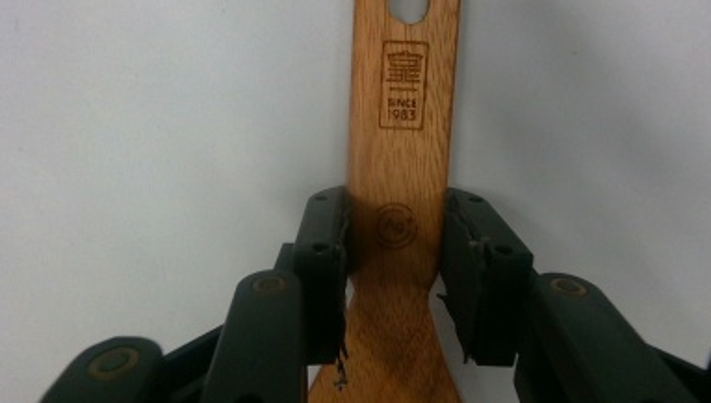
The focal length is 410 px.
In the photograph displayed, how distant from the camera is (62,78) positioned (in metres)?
0.103

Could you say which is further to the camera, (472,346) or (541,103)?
(541,103)

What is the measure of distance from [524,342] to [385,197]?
0.039m

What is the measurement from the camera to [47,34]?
0.332 feet

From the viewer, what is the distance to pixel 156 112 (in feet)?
0.342

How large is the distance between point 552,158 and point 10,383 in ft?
0.546

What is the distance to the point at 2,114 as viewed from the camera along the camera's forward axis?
104 mm

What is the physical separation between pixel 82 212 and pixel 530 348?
114mm

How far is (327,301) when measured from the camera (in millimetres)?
75

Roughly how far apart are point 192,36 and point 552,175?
0.330 feet

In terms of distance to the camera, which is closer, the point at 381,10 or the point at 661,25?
the point at 381,10

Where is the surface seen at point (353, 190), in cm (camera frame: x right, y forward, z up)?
(0.0, 8.9, 0.2)

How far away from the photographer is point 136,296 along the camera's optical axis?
11.2 cm

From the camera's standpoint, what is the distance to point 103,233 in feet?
0.358

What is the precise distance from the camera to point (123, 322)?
0.374 feet

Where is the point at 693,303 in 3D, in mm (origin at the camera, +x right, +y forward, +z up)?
(97, 116, -29)
